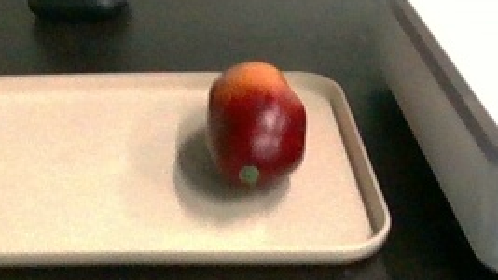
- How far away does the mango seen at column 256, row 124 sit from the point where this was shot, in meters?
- That's 0.43 m.
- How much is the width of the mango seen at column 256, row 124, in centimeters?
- Around 6 cm across.
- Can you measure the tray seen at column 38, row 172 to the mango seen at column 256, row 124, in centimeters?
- It's about 15 cm.
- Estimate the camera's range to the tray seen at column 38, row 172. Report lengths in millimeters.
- Estimated at 480 mm.
